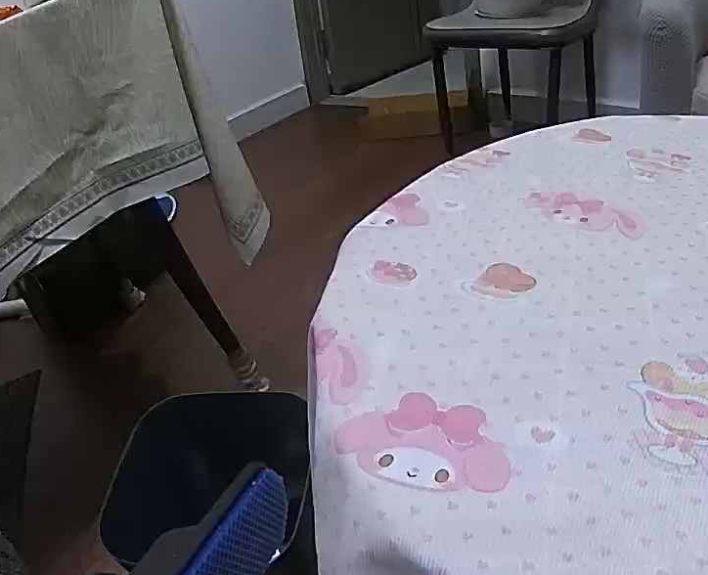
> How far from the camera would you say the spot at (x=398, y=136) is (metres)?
Around 2.026 m.
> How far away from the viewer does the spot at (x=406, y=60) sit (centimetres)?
Around 288.4 cm.
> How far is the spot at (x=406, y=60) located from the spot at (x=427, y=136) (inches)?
Around 43.3 in.
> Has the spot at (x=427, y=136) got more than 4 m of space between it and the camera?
No.
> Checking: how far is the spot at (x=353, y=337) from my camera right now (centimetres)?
Around 29.3 cm.
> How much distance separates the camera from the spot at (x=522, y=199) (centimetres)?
Around 37.8 cm.
